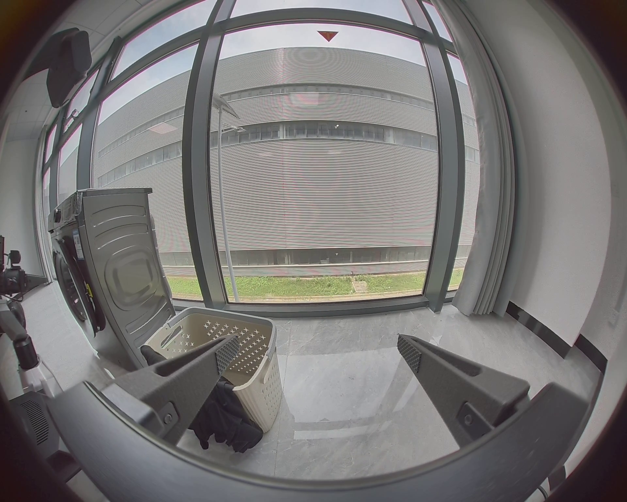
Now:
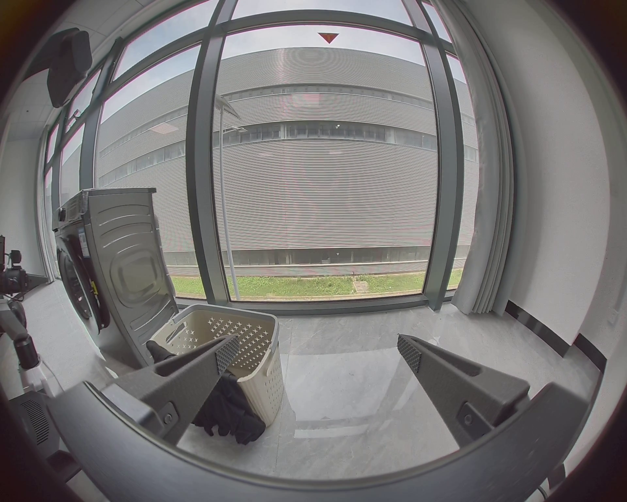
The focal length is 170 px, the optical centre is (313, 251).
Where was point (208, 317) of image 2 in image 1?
[204, 321]
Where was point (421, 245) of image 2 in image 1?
[421, 245]
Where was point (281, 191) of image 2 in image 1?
[280, 191]
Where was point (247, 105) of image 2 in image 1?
[246, 105]
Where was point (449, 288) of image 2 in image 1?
[449, 289]
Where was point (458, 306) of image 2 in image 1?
[459, 307]
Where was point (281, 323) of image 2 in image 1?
[280, 325]
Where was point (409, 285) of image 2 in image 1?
[409, 285]
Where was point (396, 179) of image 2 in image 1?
[396, 180]
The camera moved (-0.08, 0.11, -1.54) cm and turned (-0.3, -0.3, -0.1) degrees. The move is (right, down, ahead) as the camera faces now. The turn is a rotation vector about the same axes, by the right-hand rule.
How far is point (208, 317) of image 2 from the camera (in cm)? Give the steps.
In image 1: (204, 321)
Lens distortion: too large to triangulate
Depth by eye: about 56.7 cm
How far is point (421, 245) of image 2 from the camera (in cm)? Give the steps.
In image 1: (421, 245)
Lens distortion: too large to triangulate
Depth by eye: about 104.8 cm
